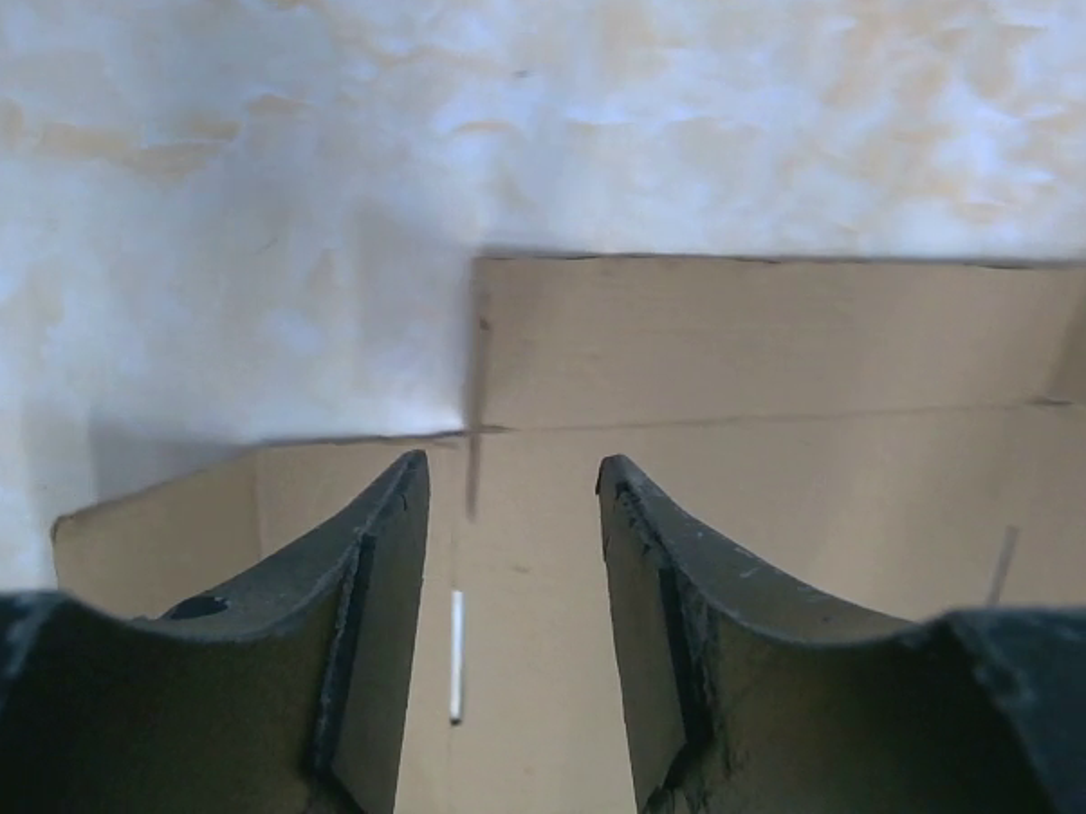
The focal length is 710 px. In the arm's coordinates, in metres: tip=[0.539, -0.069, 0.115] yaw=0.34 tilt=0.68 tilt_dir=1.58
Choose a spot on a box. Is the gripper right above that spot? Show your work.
Box: at (872, 421)
Where the gripper would land: (459, 383)
Offset right in the picture ≈ 0.166 m
Offset up in the picture ≈ -0.027 m
Picture right, in the arm's axes = (cos(yaw), sin(yaw)) = (cos(0.34), sin(0.34)) = (0.943, 0.333)
Picture up, in the arm's axes = (-sin(yaw), cos(yaw)) = (-0.333, 0.943)
Move = offset right · picture right + offset up · picture up = 0.166 · (0.943, 0.333) + (-0.027) · (-0.333, 0.943) = (0.166, 0.030) m
Target = tip + move = (0.539, -0.069) + (0.166, 0.030) = (0.705, -0.039) m
Length of the move = √(0.166² + 0.030²) = 0.169 m
Lined up (within 0.02 m)? 0.169 ≥ 0.02, so no
